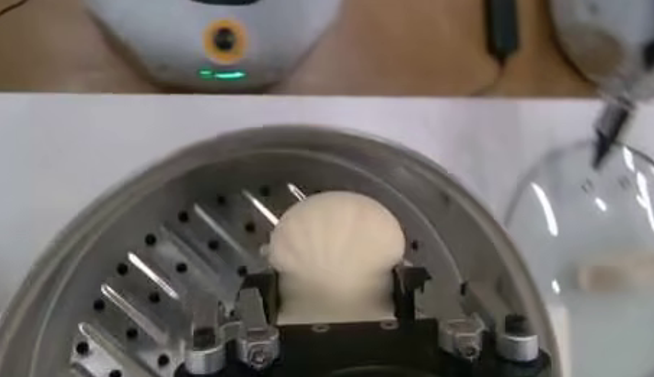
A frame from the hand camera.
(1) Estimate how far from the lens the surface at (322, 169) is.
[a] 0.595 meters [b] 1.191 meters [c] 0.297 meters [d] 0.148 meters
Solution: [c]
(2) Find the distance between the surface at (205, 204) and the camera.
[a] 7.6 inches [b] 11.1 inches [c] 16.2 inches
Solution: [b]
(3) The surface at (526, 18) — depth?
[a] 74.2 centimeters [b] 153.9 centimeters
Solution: [b]
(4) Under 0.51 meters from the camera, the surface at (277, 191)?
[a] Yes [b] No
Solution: [a]
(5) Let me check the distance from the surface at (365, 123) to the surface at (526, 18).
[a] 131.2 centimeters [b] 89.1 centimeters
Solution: [a]
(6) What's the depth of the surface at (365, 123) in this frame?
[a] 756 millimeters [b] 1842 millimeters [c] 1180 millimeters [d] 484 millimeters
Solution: [d]
